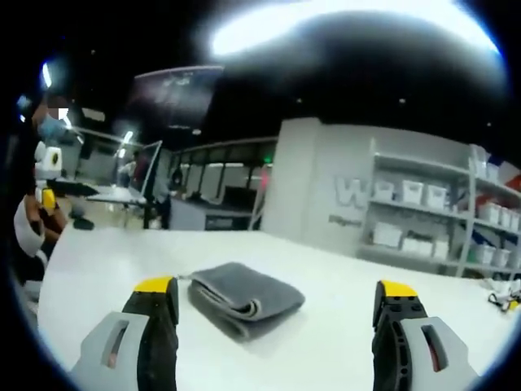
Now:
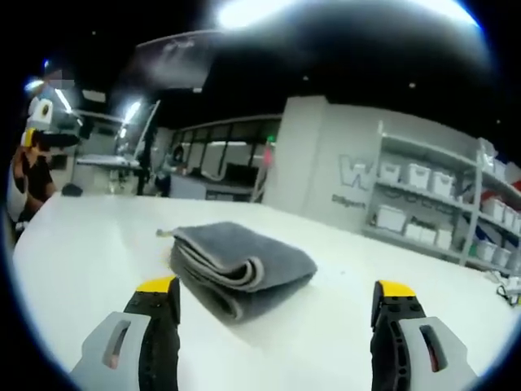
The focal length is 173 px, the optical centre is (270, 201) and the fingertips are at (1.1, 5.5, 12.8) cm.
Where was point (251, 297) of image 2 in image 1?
[254, 323]
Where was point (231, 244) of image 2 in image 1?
[237, 282]
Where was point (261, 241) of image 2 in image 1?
[261, 279]
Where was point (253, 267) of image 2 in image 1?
[255, 306]
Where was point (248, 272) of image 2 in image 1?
[252, 309]
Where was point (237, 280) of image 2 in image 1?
[244, 314]
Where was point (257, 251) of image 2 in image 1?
[258, 288]
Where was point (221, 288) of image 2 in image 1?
[232, 318]
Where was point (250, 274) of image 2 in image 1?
[253, 310]
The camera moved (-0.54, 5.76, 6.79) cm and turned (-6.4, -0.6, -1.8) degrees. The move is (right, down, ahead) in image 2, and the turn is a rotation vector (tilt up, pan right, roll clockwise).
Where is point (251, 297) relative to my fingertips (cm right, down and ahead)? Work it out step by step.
Same point in image 1: (254, 323)
Lens distortion: too large to triangulate
Estimated depth ≈ 19.3 cm
Right of the camera ≈ -2.4 cm
Down from the camera ≈ 12.1 cm
Offset = (right, down, depth) - fingertips = (-2.4, 12.1, 19.3) - (1.1, 5.5, 12.8) = (-3.5, 6.6, 6.5) cm
Would closing now pinch that exact spot? no
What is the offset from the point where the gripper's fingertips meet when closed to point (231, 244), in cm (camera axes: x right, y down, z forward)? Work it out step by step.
Same point in image 1: (237, 282)
Lens distortion: too large to triangulate
Estimated depth ≈ 25.3 cm
Right of the camera ≈ -5.9 cm
Down from the camera ≈ 6.6 cm
Offset = (right, down, depth) - fingertips = (-5.9, 6.6, 25.3) - (1.1, 5.5, 12.8) = (-7.0, 1.1, 12.5) cm
Would closing now pinch that exact spot? no
